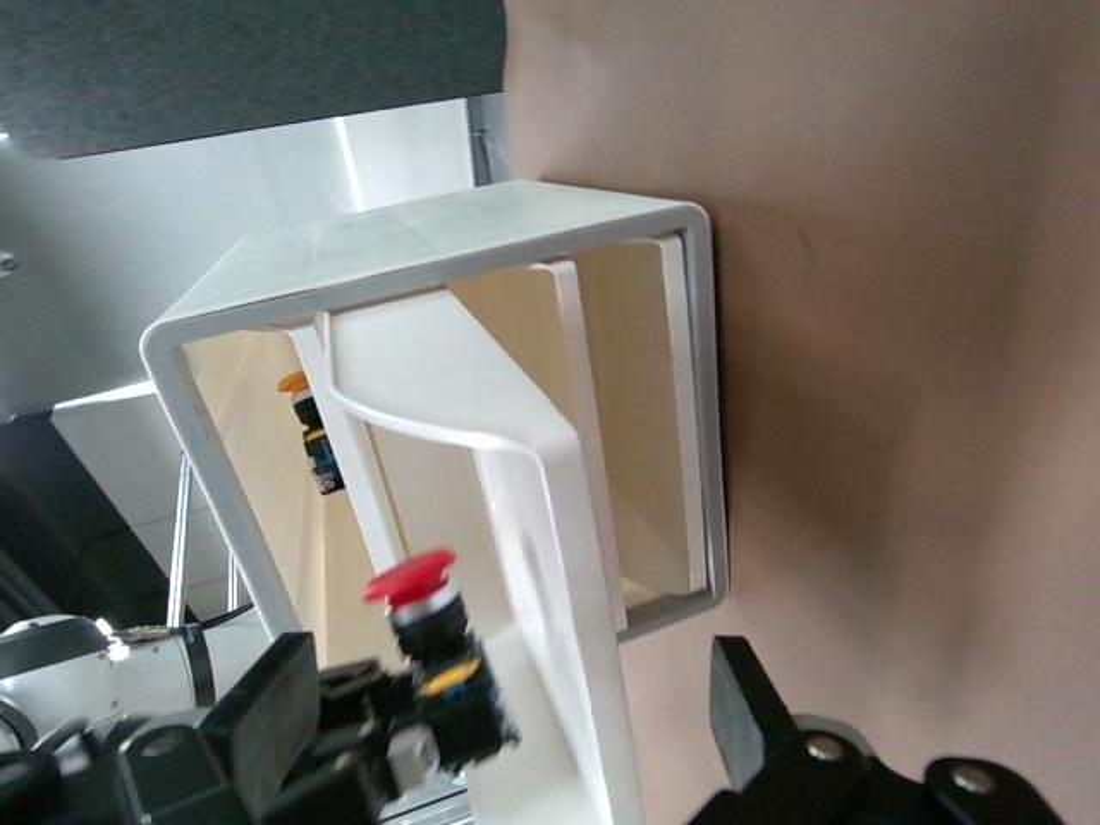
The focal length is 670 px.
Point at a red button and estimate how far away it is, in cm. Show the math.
Pixel: (415, 583)
Edges: (364, 600), (452, 564)
Span in the image = √((452 - 364)² + (600 - 564)²) = 95 px
True span ≈ 4.5 cm
Distance from the camera = focal length · true span / span in the image = 670 · 4.5 / 95 = 31.7 cm
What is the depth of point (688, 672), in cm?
60.6
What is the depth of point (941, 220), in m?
0.23
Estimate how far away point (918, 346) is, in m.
0.25
